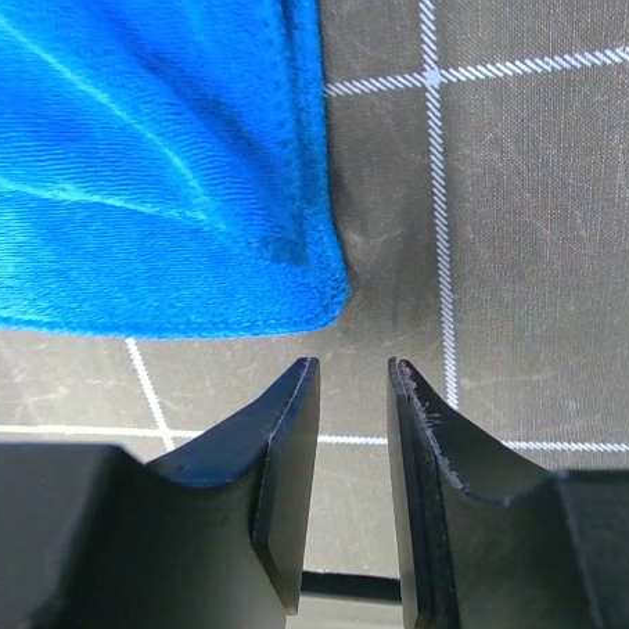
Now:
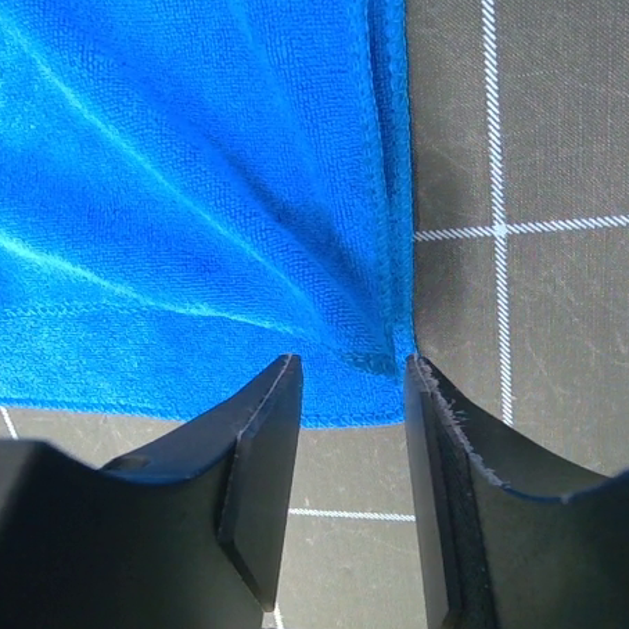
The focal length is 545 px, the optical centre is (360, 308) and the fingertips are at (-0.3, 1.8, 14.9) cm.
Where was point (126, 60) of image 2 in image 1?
out of view
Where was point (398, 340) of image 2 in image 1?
[312, 226]
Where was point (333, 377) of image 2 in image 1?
[240, 276]
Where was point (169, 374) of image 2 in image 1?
[51, 279]
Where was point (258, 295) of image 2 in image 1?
[133, 170]
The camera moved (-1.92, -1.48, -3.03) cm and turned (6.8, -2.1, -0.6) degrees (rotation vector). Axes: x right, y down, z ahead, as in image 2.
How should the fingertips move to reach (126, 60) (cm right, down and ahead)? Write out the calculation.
In image 1: out of view, so can't triangulate
Estimated depth ≈ 15.3 cm
Right of the camera ≈ -6.7 cm
Down from the camera ≈ -7.1 cm
From the fingertips = (right, down, depth) − fingertips = (-6.7, -7.1, 15.3) − (-0.3, 1.8, 14.9) = (-6.4, -8.9, 0.4) cm
Would the fingertips close on that exact spot? no
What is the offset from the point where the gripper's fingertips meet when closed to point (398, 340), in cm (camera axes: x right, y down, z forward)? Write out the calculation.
In image 1: (312, 226)
Lens distortion: small
Without the rotation = (312, 226) rotated by (-6.8, 2.1, 0.6) degrees = (333, 291)
Disparity in x = 333 − 398 = -65 px
Pixels from centre = 333 − 360 = -27 px
Depth = (focal length × move right − pixels from centre × move ahead) / disparity = (545 × (-1.92) − (-27) × (-3.03)) / (-65) = (-1046.4 − 81.81) / (-65) = -1128.21 / (-65) = 17.4 cm
Right of the camera = (x − centre x) × depth / focal length = (398 − 360) × 17.4 / 545 = 1.2 cm
Down from the camera = (y − centre y) × depth / focal length = (340 − 308) × 17.4 / 545 = 1.0 cm
From the fingertips = (right, down, depth) − fingertips = (1.2, 1.0, 17.4) − (-0.3, 1.8, 14.9) = (1.5, -0.8, 2.5) cm
Would the fingertips close on that exact spot? no
